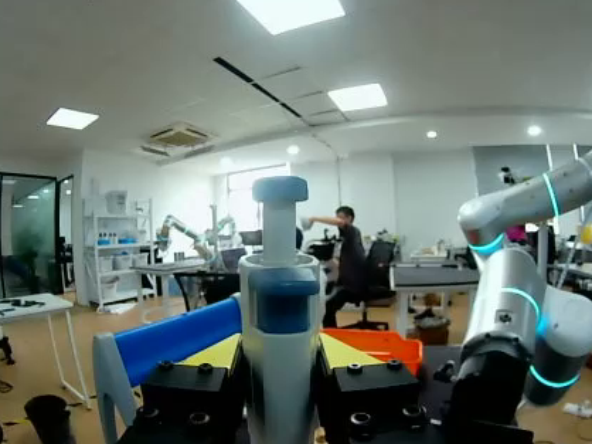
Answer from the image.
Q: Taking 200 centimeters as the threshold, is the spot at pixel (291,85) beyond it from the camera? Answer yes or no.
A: Yes
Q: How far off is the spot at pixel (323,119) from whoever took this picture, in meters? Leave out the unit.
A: 4.049
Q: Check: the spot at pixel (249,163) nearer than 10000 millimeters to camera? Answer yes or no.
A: Yes
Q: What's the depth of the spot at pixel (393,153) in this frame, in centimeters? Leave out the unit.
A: 530.3
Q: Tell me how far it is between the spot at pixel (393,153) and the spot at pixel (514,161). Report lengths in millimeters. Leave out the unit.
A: 2474
